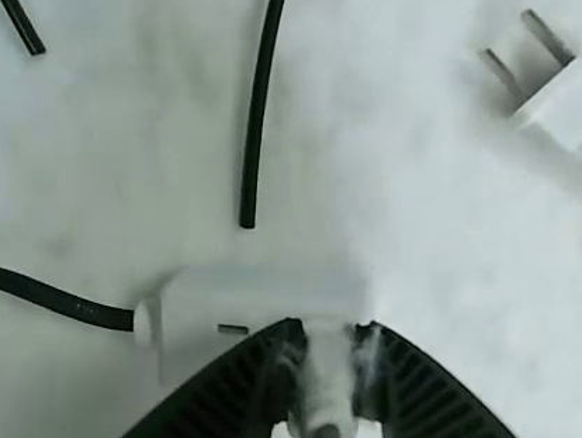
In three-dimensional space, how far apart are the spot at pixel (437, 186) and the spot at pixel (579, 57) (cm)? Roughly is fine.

4 centimetres

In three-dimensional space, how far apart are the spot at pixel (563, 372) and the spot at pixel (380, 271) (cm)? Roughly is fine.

5 centimetres

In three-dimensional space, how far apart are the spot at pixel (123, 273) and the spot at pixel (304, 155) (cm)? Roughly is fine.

5 centimetres

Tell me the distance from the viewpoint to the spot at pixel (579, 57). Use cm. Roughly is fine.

13 centimetres

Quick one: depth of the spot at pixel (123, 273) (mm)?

151 millimetres

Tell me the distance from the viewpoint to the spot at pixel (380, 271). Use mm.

141 millimetres

